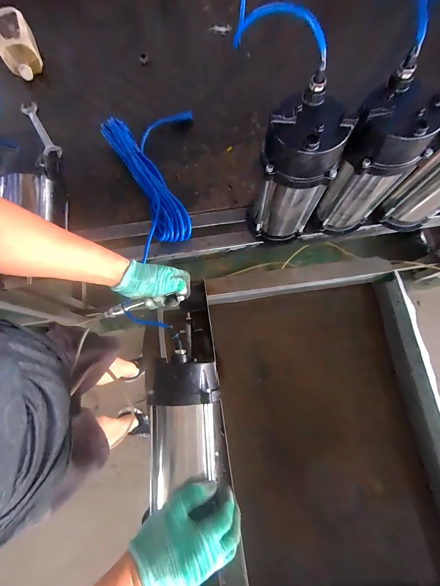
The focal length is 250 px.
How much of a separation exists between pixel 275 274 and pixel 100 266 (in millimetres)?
362

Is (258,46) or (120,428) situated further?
(120,428)

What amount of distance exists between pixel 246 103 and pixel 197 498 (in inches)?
39.16

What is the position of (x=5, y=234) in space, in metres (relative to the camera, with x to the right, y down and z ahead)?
(-0.268, -0.073, 0.293)

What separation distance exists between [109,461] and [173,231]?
1167 millimetres

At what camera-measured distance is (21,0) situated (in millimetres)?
791

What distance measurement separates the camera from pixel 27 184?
0.495 metres

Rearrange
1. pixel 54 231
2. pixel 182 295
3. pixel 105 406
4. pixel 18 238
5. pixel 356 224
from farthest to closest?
pixel 105 406 > pixel 356 224 > pixel 182 295 > pixel 54 231 > pixel 18 238

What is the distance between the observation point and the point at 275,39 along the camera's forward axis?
2.442ft

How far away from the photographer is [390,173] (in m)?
0.400

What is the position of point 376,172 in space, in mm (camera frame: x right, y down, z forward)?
(243, -190, 402)

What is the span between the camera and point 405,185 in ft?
1.656

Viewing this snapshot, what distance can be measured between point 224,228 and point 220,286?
0.144m

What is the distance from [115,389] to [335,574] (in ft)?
3.424

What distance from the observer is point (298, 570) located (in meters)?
0.651

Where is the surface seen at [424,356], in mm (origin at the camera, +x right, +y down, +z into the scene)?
(447, 139, 567)

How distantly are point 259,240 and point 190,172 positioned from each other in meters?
0.269

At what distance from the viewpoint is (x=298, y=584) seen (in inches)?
24.62

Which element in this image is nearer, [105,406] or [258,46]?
[258,46]

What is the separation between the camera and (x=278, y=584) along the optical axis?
2.085 feet

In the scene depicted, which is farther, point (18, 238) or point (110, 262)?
point (110, 262)

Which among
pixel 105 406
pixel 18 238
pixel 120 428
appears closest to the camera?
pixel 18 238

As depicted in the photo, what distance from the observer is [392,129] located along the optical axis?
0.360 m
